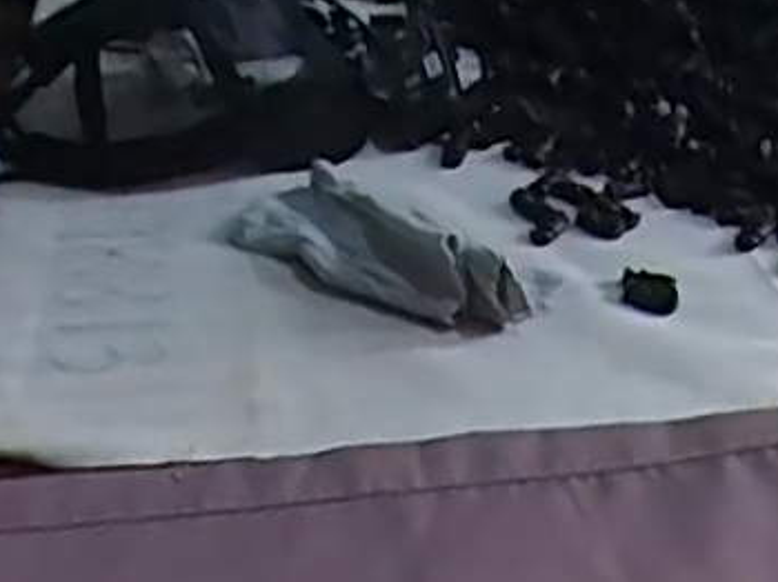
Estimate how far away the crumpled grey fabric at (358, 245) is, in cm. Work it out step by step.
Edges: (260, 197), (528, 317)
Actual span ≈ 15.4 cm
Apparent span = sqrt((528 - 260)^2 + (317 - 197)^2) = 294 px
Focal length ≈ 1290 px
Depth = focal length * actual span / apparent span = 1290 * 15.4 / 294 = 67.6 cm
